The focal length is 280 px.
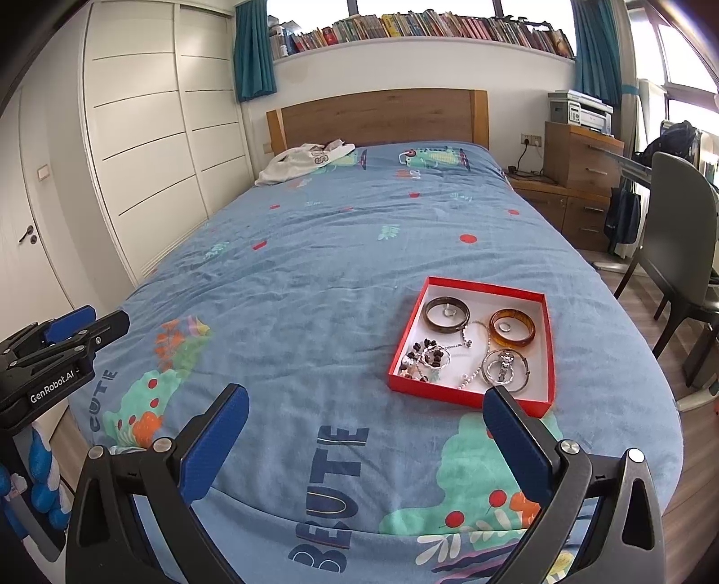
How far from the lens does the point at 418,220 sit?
747 millimetres

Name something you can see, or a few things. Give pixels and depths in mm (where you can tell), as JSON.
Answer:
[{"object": "amber bangle", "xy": [511, 334]}, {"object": "wooden headboard", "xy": [382, 117], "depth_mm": 1549}, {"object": "red box", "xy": [412, 325], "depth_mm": 398}, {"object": "white wardrobe", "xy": [148, 135]}, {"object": "wooden dresser", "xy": [580, 171], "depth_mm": 1186}, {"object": "silver bangle", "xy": [504, 366]}]

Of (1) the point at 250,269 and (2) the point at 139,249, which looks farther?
(2) the point at 139,249

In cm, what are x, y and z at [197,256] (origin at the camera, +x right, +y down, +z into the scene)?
(-54.1, -16.2, 76.4)

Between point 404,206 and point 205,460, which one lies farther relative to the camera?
point 404,206

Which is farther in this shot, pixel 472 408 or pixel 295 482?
pixel 472 408

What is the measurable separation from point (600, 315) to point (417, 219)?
543 mm

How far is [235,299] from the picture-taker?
0.54m

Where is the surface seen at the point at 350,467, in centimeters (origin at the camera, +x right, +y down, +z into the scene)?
(-1.7, 17.7, 26.9)

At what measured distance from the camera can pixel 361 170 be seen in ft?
4.42

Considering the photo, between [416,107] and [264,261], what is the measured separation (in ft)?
5.18

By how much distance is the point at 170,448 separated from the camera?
61mm

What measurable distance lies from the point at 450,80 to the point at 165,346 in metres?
2.06

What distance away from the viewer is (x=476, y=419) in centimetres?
28.1

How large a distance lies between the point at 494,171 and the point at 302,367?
141.2 cm

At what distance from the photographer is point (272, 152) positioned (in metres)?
1.87

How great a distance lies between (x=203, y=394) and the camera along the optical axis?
0.36m

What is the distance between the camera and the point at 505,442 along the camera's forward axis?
0.08 meters
